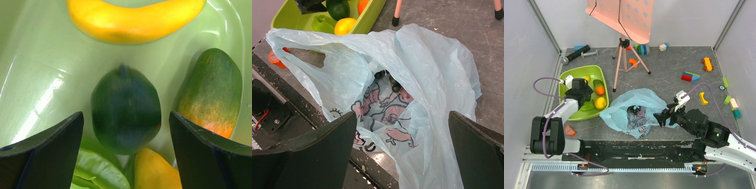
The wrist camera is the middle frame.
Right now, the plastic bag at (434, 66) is 10.7cm from the gripper tips.
